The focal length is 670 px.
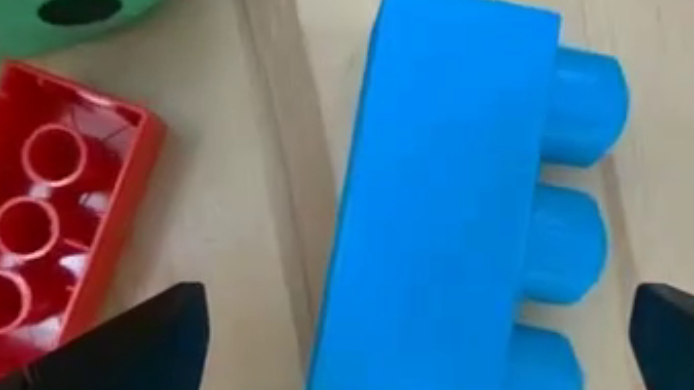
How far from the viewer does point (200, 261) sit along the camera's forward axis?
16.4 cm

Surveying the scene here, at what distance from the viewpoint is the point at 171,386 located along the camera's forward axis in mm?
90

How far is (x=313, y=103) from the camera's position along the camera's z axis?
168 millimetres

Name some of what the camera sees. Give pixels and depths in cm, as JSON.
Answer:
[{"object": "blue brick", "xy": [438, 269], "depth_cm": 13.6}]

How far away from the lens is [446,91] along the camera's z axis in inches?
5.45

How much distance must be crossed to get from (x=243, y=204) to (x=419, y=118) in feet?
0.172

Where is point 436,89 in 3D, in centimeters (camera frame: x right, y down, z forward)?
(1.9, -2.2, 13.8)

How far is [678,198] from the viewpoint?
172mm

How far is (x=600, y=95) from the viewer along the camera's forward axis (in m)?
0.143

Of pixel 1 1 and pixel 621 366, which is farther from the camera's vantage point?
pixel 621 366

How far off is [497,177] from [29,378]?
0.315 ft

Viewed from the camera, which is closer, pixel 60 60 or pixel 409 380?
pixel 409 380

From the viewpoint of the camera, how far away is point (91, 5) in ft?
0.470

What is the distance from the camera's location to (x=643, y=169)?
0.564 feet

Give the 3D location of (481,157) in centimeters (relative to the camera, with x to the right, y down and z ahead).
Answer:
(2.8, -0.8, 13.8)

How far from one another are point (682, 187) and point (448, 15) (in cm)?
8.3

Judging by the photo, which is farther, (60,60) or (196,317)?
(60,60)

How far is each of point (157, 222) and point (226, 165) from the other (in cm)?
2.2
